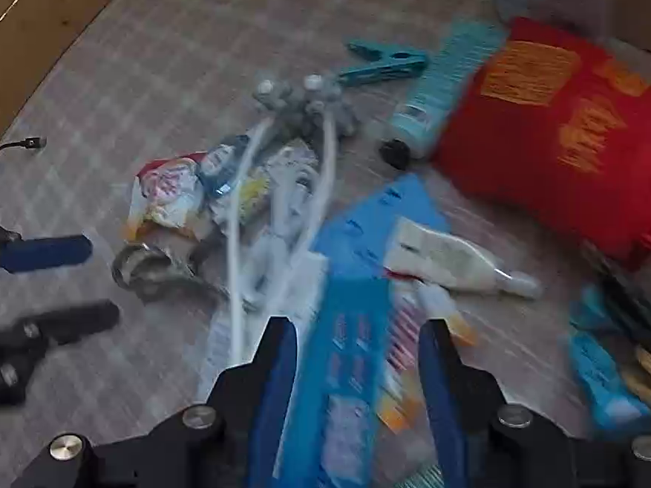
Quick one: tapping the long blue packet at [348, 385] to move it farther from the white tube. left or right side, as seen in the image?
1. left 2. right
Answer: 2.
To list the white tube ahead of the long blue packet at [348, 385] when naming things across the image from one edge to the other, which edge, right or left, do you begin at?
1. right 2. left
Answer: 1.
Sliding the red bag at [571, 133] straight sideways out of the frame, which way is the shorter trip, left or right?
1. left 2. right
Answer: 2.
